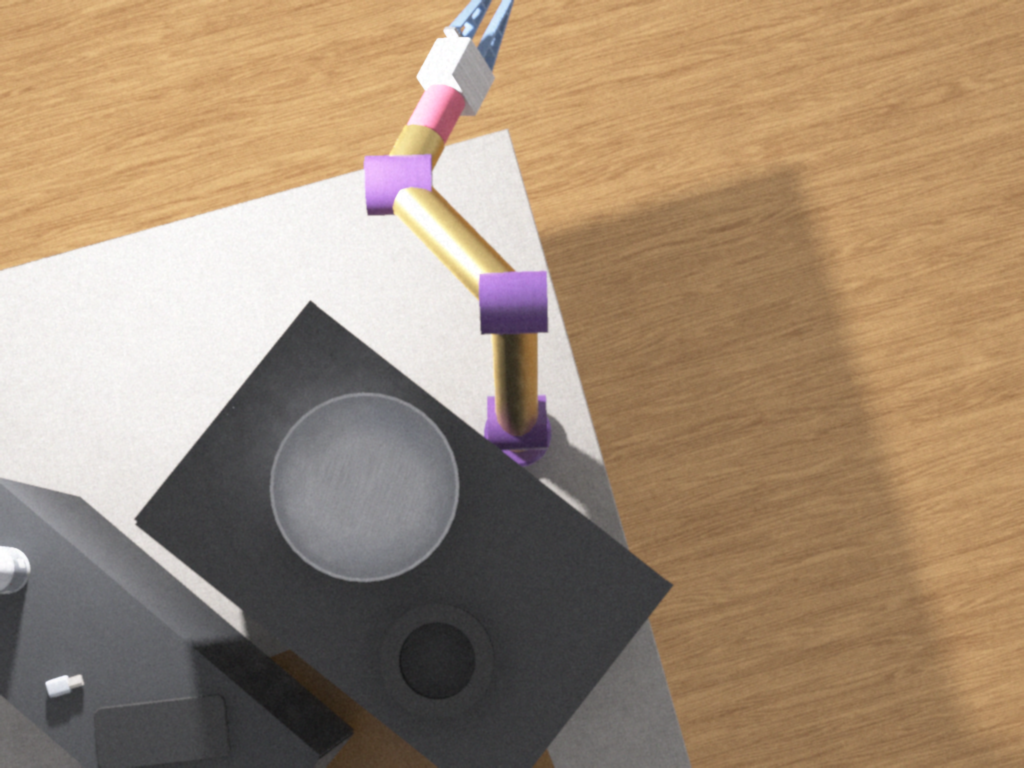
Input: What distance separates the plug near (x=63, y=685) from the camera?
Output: The depth is 2.4 m.
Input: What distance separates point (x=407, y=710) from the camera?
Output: The depth is 2.2 m.
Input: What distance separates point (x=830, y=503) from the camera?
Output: The depth is 3.7 m.
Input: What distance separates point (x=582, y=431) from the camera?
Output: The depth is 2.9 m.
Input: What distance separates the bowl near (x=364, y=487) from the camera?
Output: The depth is 2.2 m.
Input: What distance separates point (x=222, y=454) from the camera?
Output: The depth is 2.2 m.
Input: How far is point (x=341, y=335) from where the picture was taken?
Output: Point (x=341, y=335) sits about 2.2 m away.
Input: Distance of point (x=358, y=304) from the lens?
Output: 2.9 m.
